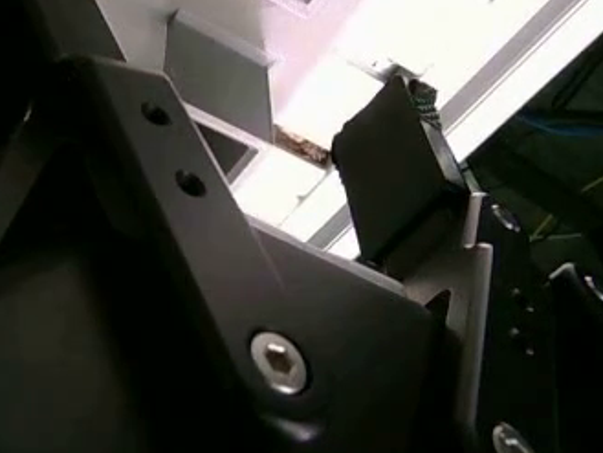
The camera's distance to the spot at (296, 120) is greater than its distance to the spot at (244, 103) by 4.7 cm.
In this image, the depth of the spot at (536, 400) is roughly 9.1 cm.
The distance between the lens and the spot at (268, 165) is 26.1 cm.
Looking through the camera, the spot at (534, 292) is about 11.1 cm away.
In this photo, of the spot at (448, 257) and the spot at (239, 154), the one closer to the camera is the spot at (448, 257).
